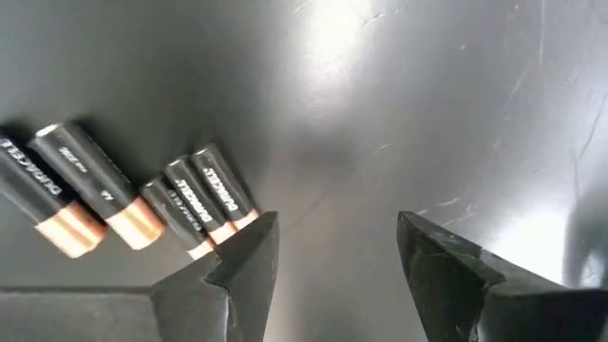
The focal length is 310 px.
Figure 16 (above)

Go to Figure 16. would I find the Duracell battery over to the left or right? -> Left
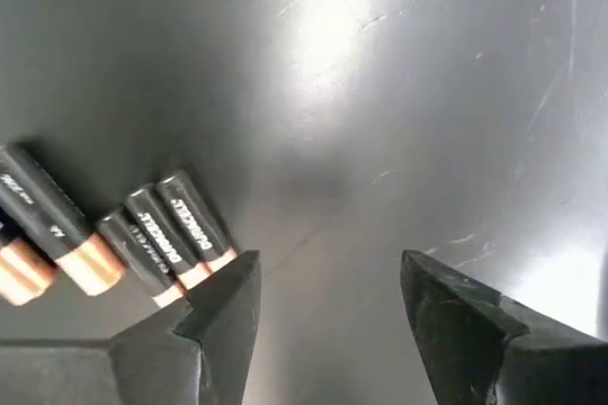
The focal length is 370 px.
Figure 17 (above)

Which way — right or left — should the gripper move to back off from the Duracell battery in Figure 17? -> Right
